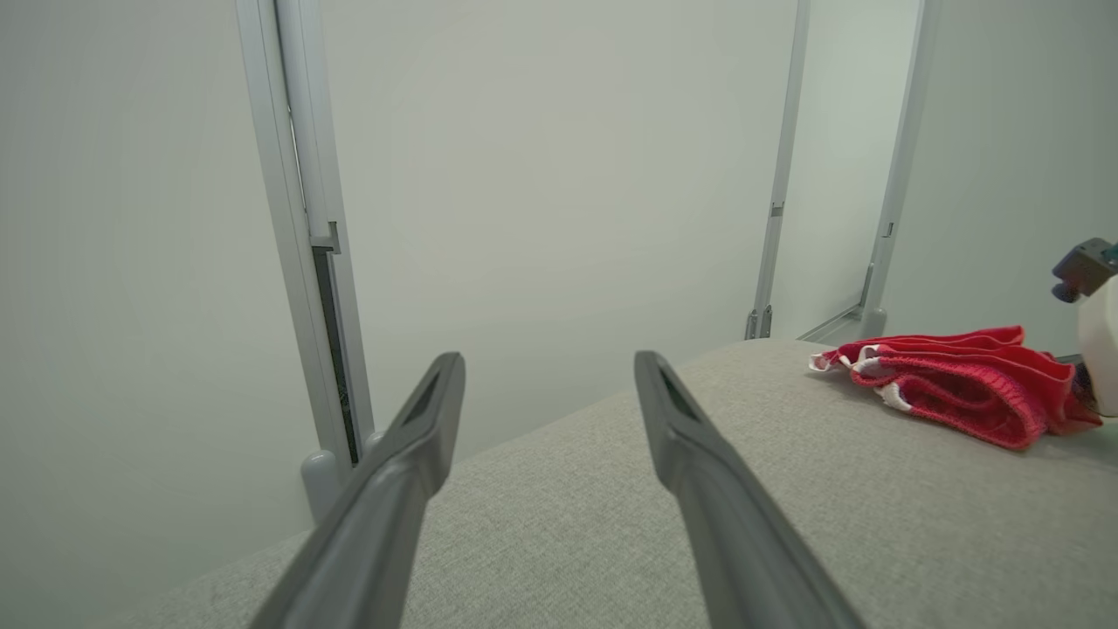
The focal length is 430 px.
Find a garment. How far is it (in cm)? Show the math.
Position in the image: (961, 385)
Opposite edges: (944, 425), (977, 331)
Span in the image = sqrt((977 - 944)^2 + (425 - 331)^2) = 100 px
Actual span ≈ 7.4 cm
Depth = focal length * actual span / span in the image = 430 * 7.4 / 100 = 31.8 cm
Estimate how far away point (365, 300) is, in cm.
50.3
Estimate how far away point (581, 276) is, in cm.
71.1
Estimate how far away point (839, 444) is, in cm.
29.3
